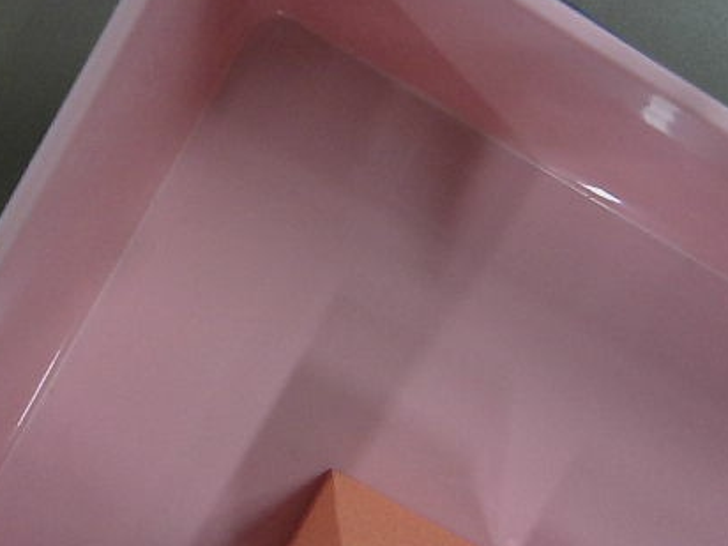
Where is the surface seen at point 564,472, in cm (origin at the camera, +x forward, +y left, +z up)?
(26.8, -6.4, -6.4)

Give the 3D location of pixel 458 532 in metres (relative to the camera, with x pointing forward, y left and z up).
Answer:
(0.267, -0.030, -0.082)

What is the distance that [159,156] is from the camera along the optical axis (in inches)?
8.83

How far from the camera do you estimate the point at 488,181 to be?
0.835 feet

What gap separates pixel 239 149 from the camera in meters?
0.246

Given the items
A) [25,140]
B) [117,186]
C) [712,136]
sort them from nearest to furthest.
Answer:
[712,136]
[117,186]
[25,140]

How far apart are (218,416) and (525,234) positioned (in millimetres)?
111

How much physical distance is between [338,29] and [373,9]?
38 mm

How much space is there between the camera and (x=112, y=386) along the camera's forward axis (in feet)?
0.823

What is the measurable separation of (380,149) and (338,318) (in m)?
0.054

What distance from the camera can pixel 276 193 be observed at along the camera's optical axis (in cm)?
24.8

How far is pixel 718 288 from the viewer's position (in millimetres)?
266

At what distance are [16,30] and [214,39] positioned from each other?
6.7 cm

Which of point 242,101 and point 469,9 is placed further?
point 242,101

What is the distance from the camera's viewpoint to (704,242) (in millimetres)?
252

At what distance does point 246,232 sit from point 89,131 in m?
0.098

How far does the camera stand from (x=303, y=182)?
24.9cm

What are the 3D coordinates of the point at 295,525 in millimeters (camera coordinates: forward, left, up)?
(261, 21, -79)

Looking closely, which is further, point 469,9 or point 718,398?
point 718,398

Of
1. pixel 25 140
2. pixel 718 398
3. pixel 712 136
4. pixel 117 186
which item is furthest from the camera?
pixel 718 398

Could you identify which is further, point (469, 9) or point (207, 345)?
point (207, 345)

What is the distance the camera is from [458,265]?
0.257 meters

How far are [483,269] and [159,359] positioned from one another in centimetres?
10.4
